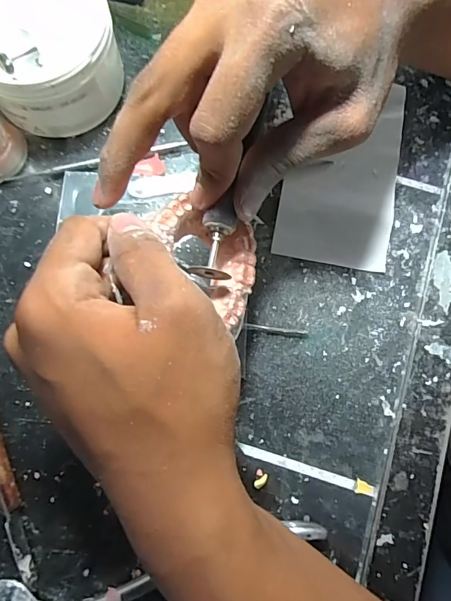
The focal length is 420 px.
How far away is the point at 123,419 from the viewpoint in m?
0.141

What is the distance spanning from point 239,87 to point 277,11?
0.088 feet

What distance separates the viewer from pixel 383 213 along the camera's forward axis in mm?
277

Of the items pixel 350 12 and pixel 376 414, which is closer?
pixel 350 12

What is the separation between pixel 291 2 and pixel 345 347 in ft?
0.630

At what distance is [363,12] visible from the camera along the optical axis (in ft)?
0.515

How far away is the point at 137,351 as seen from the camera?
5.50 inches

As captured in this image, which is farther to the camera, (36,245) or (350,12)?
(36,245)

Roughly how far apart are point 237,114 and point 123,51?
198 mm

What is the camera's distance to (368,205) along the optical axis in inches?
10.91

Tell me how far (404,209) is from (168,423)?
0.225 metres

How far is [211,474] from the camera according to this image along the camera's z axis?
0.498 ft

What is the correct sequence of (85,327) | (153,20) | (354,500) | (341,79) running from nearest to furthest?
(85,327) < (341,79) < (354,500) < (153,20)

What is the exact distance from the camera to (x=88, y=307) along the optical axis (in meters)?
0.145

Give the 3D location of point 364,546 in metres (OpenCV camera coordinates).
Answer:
(0.080, 0.141, 0.250)

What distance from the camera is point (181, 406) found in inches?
5.67

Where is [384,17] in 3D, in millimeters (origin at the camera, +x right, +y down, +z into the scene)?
(66, -117, 166)

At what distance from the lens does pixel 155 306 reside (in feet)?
0.474

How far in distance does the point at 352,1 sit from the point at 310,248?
0.145 m

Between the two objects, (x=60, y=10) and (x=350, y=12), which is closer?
(x=350, y=12)

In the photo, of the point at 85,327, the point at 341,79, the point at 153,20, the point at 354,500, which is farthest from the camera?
the point at 153,20

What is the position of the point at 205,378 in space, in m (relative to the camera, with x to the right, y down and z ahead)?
(-0.007, 0.027, 0.148)

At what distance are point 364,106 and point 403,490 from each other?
8.51 inches
